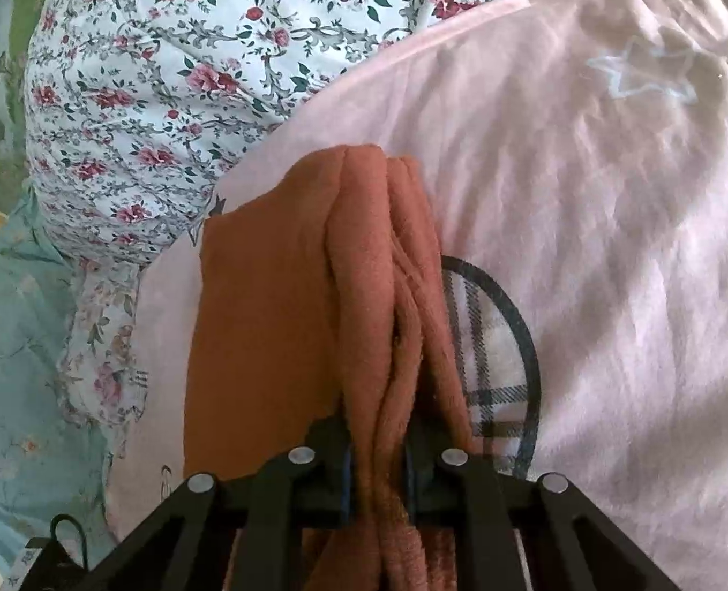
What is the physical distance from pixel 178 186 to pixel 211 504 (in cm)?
40.6

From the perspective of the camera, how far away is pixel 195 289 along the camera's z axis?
13.46 inches

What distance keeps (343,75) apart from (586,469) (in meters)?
0.28

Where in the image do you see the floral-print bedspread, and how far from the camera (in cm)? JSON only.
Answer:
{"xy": [165, 63], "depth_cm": 18.8}

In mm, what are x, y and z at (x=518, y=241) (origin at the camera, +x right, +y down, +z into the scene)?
(54, -19, 106)

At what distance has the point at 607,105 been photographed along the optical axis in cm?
8.7

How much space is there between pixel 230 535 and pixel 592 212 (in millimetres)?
142

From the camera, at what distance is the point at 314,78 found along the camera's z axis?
22.3cm

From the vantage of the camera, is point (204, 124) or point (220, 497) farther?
point (204, 124)

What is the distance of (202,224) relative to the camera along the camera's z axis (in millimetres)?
363

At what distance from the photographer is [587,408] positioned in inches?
3.09

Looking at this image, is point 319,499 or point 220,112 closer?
point 319,499

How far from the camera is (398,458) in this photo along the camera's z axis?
83 millimetres

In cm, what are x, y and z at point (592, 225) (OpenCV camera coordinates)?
(7.3, -2.4, 8.6)

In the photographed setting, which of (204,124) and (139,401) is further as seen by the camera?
(139,401)

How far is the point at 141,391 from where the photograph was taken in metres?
0.50

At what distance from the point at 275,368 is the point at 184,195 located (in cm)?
34.2

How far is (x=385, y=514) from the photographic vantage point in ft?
0.24
